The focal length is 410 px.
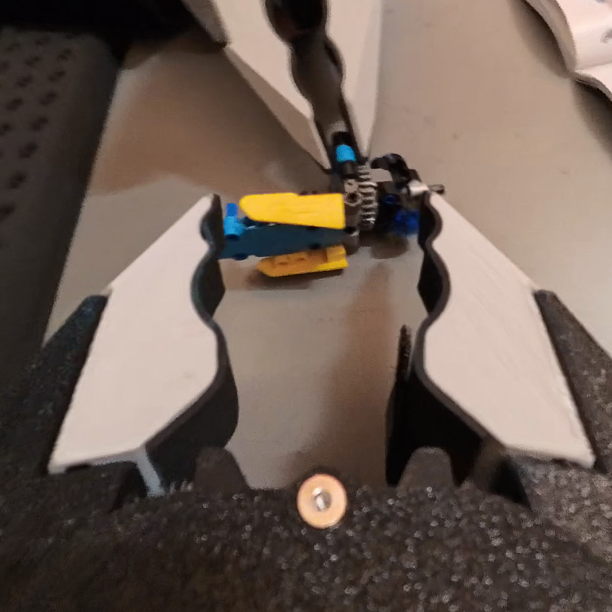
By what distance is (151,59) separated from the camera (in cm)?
27.1

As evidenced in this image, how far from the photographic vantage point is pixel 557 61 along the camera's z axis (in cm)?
19.4

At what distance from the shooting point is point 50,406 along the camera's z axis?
73 millimetres

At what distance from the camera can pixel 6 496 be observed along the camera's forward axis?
6.3 cm

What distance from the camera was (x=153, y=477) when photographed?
0.232ft

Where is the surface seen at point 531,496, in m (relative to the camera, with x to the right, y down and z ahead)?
(0.031, 0.024, 0.059)

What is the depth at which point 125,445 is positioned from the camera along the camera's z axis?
0.223ft

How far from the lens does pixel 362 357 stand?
0.170m

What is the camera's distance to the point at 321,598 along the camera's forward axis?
1.95 inches

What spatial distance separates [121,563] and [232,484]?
0.015m

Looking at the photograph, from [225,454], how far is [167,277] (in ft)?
0.153

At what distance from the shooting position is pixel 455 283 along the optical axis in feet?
0.299

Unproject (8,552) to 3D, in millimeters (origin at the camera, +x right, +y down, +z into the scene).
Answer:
(-36, 29, 59)

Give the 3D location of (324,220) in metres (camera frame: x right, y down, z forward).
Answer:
(0.007, -0.034, 0.149)
